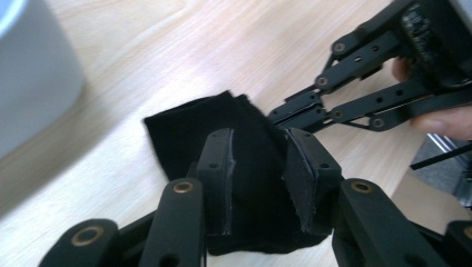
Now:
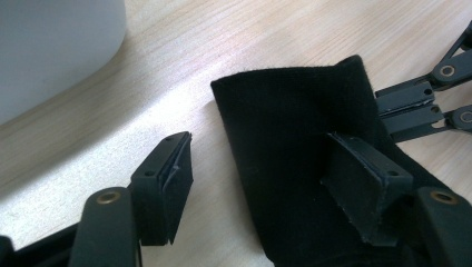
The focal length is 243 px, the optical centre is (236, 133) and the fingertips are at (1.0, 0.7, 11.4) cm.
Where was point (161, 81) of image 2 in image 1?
[117, 113]
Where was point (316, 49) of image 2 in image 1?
[241, 71]
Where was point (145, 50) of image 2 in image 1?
[101, 91]
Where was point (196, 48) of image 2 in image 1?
[142, 84]
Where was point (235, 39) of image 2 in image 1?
[173, 72]
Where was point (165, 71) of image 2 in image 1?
[119, 105]
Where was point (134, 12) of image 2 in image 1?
[89, 63]
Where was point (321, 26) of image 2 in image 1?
[243, 52]
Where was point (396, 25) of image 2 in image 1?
[307, 42]
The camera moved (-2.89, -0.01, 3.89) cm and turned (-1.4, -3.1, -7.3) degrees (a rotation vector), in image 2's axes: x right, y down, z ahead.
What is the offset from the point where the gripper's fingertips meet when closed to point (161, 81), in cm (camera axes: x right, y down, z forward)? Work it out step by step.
In image 1: (117, 113)
Lens distortion: small
With the camera's turn undone = (117, 113) rotated by (1.4, 3.1, 7.3) degrees = (136, 94)
Parallax in x = 136 - 161 = -25 px
Pixels from centre = 136 - 236 = -100 px
Depth = (focal length · move right - pixels from centre · move ahead) / parallax = (243 · (-2.89) - (-100) · 3.89) / (-25) = (-702.27 - (-389)) / (-25) = -313.27 / (-25) = 12.5 cm
Right of the camera = (x - centre x) · depth / focal length = (161 - 236) · 12.5 / 243 = -3.9 cm
Down from the camera = (y - centre y) · depth / focal length = (81 - 133) · 12.5 / 243 = -2.7 cm
From the fingertips = (right, down, depth) - fingertips = (-3.9, -2.7, 12.5) - (1.0, 0.7, 11.4) = (-4.9, -3.4, 1.1) cm
If I closed now, would that point be between the fingertips? no
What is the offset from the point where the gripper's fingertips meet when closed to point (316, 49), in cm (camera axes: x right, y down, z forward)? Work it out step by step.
In image 1: (241, 71)
Lens distortion: small
With the camera's turn undone = (241, 71) rotated by (1.4, 3.1, 7.3) degrees = (263, 66)
Parallax in x = 263 - 316 = -53 px
Pixels from centre = 263 - 236 = 27 px
Depth = (focal length · move right - pixels from centre · move ahead) / parallax = (243 · (-2.89) - 27 · 3.89) / (-53) = (-702.27 - 105.03) / (-53) = -807.3 / (-53) = 15.2 cm
Right of the camera = (x - centre x) · depth / focal length = (316 - 236) · 15.2 / 243 = 5.0 cm
Down from the camera = (y - centre y) · depth / focal length = (49 - 133) · 15.2 / 243 = -5.3 cm
From the fingertips = (right, down, depth) - fingertips = (5.0, -5.3, 15.2) - (1.0, 0.7, 11.4) = (4.0, -6.0, 3.8) cm
If I closed now, would that point be between the fingertips? no
